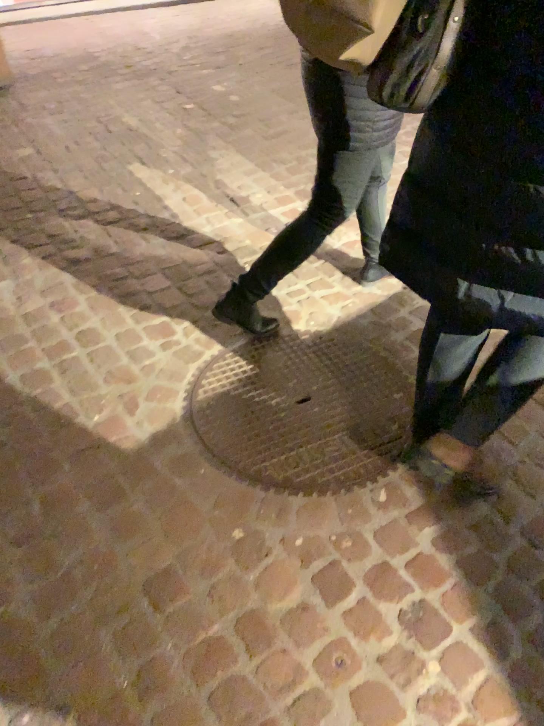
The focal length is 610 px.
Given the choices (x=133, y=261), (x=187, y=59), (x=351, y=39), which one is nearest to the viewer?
(x=351, y=39)

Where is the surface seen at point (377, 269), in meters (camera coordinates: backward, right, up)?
(-2.27, 0.40, 0.32)

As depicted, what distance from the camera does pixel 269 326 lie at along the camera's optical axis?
2.15m

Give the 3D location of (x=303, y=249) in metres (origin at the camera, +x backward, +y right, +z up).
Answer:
(-1.87, 0.10, 0.33)

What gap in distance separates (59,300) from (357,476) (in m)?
1.28

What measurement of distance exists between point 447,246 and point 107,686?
1.09 meters

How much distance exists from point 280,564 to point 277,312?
40.4 inches

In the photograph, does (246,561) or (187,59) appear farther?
(187,59)

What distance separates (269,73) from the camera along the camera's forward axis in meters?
4.31

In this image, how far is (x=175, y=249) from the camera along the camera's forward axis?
2.53 m

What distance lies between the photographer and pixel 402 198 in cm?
117

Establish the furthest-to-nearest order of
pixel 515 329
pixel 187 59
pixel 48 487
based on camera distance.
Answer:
pixel 187 59 > pixel 48 487 > pixel 515 329

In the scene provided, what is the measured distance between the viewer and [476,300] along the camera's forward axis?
117 cm

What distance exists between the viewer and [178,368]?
1959 mm

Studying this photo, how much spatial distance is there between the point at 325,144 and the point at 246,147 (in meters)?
1.80

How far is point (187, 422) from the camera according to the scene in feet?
5.83

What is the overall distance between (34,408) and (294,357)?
83 cm

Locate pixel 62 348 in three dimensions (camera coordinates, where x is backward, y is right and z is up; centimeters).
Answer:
(-200, -69, 2)

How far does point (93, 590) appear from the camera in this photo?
1.36 m

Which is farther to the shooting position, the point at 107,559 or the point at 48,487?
the point at 48,487

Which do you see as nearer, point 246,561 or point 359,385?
point 246,561

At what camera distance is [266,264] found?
1903 mm

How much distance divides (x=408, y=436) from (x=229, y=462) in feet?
1.69
